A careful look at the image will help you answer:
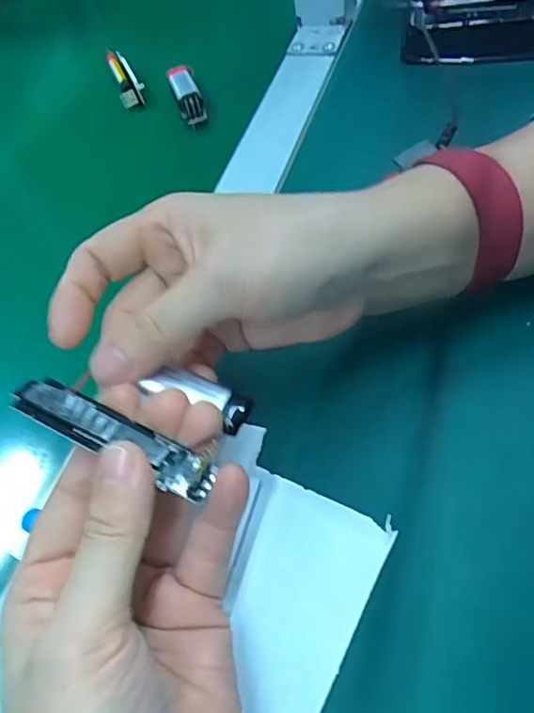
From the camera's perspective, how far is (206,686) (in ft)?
0.535

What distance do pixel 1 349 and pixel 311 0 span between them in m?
0.612

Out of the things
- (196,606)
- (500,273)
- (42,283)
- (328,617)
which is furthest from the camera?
(42,283)

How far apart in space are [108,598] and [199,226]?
125mm

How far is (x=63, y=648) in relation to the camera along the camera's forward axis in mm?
133

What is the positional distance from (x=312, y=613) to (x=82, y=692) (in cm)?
9.7

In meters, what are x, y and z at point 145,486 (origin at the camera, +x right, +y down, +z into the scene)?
(-0.035, 0.037, 0.157)

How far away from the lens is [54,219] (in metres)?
0.730

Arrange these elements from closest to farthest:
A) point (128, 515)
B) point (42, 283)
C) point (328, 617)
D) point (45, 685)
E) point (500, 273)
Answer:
1. point (45, 685)
2. point (128, 515)
3. point (328, 617)
4. point (500, 273)
5. point (42, 283)

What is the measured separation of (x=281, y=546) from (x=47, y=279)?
2.116 ft

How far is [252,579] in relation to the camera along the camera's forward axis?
21.4cm

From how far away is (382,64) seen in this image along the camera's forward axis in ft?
1.495

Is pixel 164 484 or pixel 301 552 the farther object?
pixel 301 552

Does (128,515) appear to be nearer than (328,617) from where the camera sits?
Yes

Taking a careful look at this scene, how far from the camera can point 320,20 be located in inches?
16.93

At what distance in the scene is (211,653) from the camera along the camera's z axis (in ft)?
0.560

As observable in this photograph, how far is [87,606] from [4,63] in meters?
0.719

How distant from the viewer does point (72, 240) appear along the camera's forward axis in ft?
2.437

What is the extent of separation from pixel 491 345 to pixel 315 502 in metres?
0.112

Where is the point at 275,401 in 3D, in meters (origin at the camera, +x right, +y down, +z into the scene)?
(0.004, 0.021, 0.258)

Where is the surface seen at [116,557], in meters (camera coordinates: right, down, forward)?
(-0.040, 0.054, 0.147)

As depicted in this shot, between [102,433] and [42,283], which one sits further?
[42,283]

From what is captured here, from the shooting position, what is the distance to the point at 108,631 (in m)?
0.138
